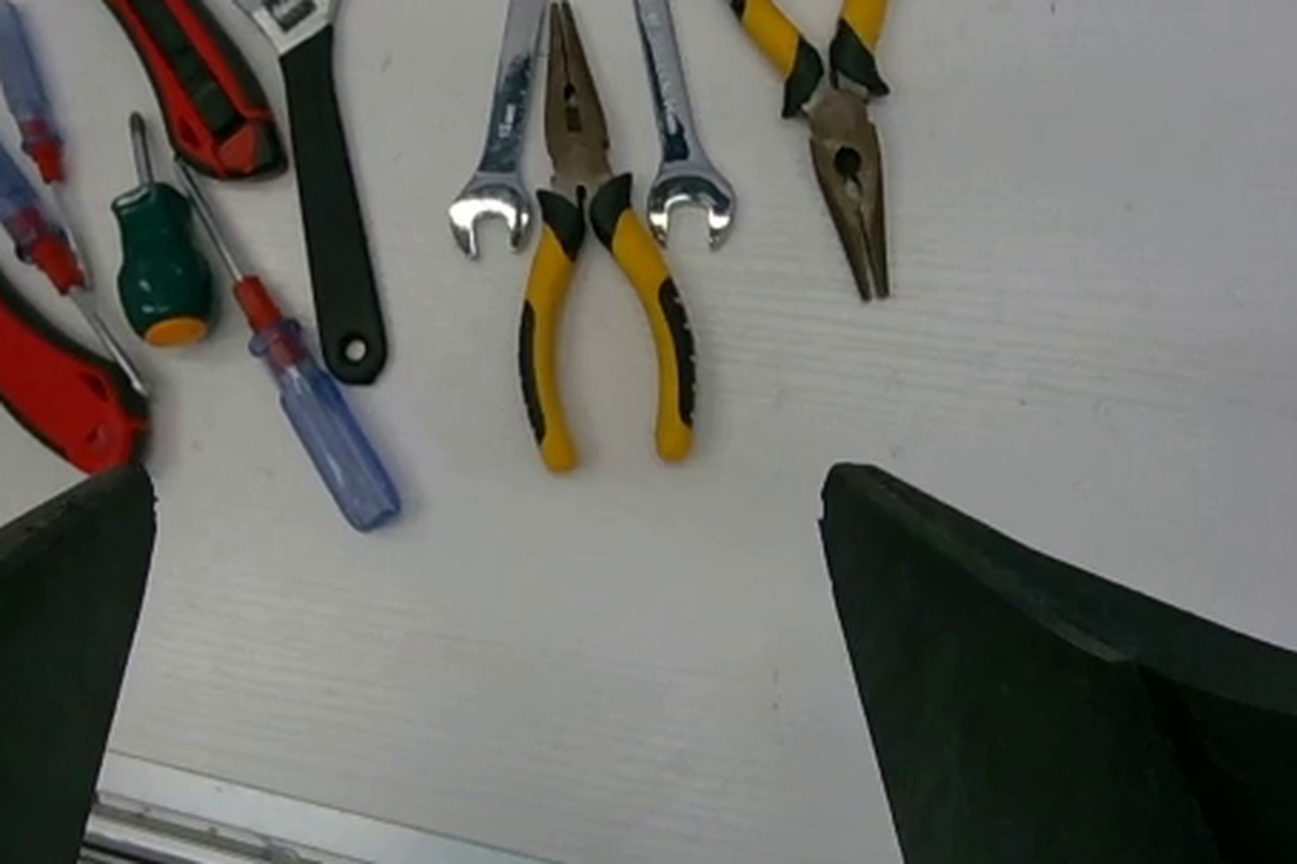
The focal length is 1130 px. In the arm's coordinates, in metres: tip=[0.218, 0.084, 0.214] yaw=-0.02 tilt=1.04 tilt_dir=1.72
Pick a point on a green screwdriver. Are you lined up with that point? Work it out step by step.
Green screwdriver: pixel (169, 283)
Where the gripper would land if lowered vertically: (678, 504)
Gap right in the image ≈ -0.174 m
Gap up in the image ≈ 0.079 m
Image right, in the arm's axes = (cos(yaw), sin(yaw)) = (cos(-0.02), sin(-0.02)) = (1.000, -0.020)
Image up, in the arm's axes = (-sin(yaw), cos(yaw)) = (0.020, 1.000)
Move = gap right × image right + gap up × image up = -0.174 × (1.000, -0.020) + 0.079 × (0.020, 1.000) = (-0.172, 0.082) m
Target = tip + move = (0.218, 0.084) + (-0.172, 0.082) = (0.046, 0.166) m
Length of the move = √((-0.172)² + 0.082²) = 0.191 m
Lined up (within 0.02 m)? 0.191 ≥ 0.02, so no
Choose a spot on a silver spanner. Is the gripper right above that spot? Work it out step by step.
Silver spanner: pixel (688, 181)
Where the gripper would land if lowered vertically: (678, 504)
Gap right in the image ≈ 0.008 m
Gap up in the image ≈ 0.107 m
Image right, in the arm's axes = (cos(yaw), sin(yaw)) = (cos(-0.02), sin(-0.02)) = (1.000, -0.020)
Image up, in the arm's axes = (-sin(yaw), cos(yaw)) = (0.020, 1.000)
Move = gap right × image right + gap up × image up = 0.008 × (1.000, -0.020) + 0.107 × (0.020, 1.000) = (0.010, 0.107) m
Target = tip + move = (0.218, 0.084) + (0.010, 0.107) = (0.228, 0.191) m
Length of the move = √(0.010² + 0.107²) = 0.107 m
Lined up (within 0.02 m)? 0.107 ≥ 0.02, so no
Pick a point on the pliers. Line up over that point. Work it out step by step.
Pliers: pixel (585, 189)
Where the gripper would land if lowered vertically: (678, 504)
Gap right in the image ≈ -0.027 m
Gap up in the image ≈ 0.106 m
Image right, in the arm's axes = (cos(yaw), sin(yaw)) = (cos(-0.02), sin(-0.02)) = (1.000, -0.020)
Image up, in the arm's axes = (-sin(yaw), cos(yaw)) = (0.020, 1.000)
Move = gap right × image right + gap up × image up = -0.027 × (1.000, -0.020) + 0.106 × (0.020, 1.000) = (-0.025, 0.107) m
Target = tip + move = (0.218, 0.084) + (-0.025, 0.107) = (0.193, 0.191) m
Length of the move = √((-0.025)² + 0.107²) = 0.110 m
Lined up before moving (within 0.02 m)? 0.110 ≥ 0.02, so no
